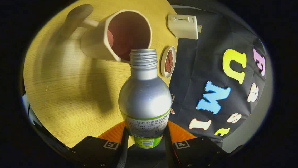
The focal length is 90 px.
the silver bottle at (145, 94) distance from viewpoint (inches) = 2.9
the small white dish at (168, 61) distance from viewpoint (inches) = 18.5
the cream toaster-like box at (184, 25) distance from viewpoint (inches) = 11.4
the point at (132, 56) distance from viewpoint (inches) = 2.9
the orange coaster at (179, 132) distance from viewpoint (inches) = 3.7
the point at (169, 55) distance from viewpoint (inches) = 17.5
